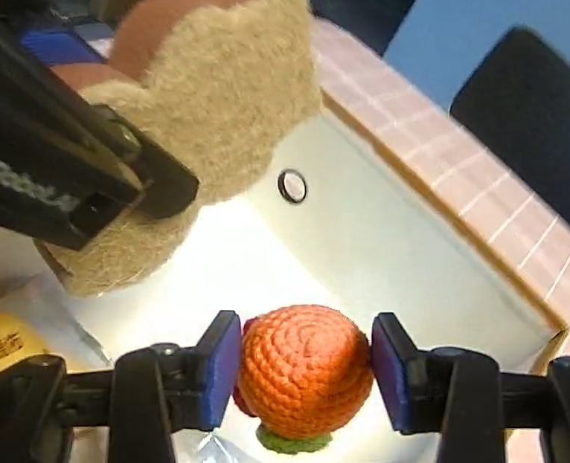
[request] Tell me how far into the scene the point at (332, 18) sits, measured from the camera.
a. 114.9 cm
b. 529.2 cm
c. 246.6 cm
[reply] c.
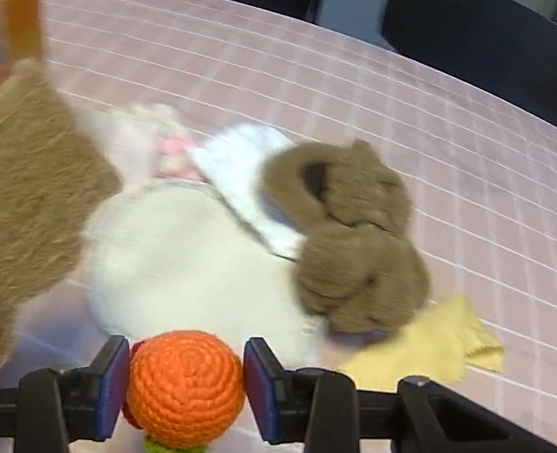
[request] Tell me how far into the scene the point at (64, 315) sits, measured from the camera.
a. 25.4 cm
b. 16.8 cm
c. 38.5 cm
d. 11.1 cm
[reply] a.
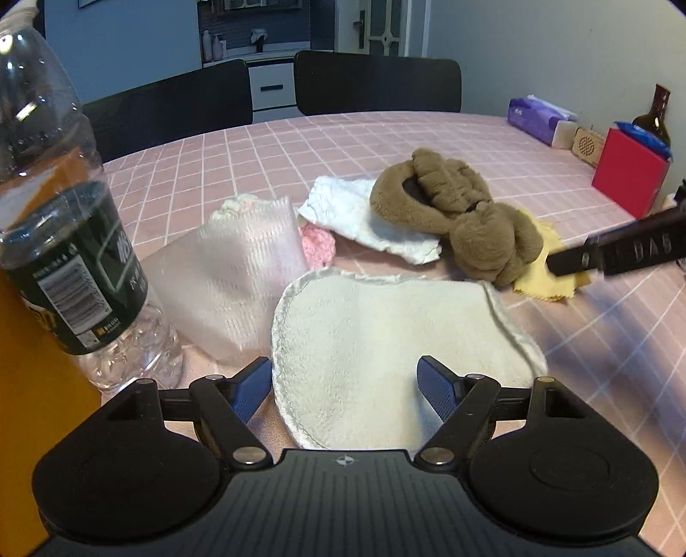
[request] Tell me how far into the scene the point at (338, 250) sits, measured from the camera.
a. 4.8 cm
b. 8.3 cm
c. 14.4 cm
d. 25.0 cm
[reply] d.
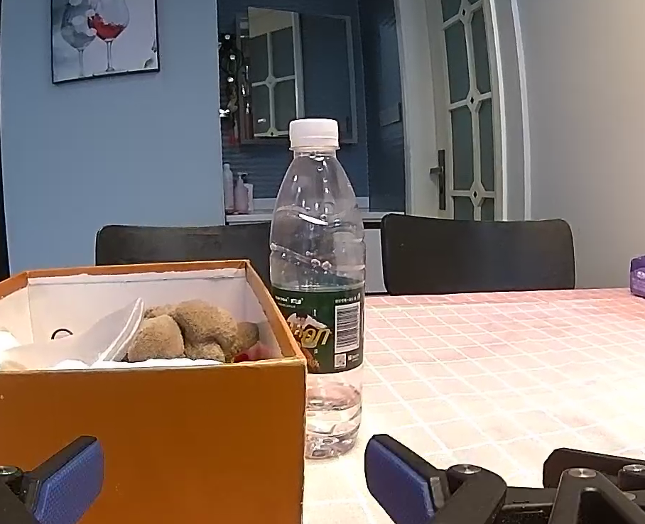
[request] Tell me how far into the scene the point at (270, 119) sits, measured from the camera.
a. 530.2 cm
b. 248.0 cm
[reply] b.
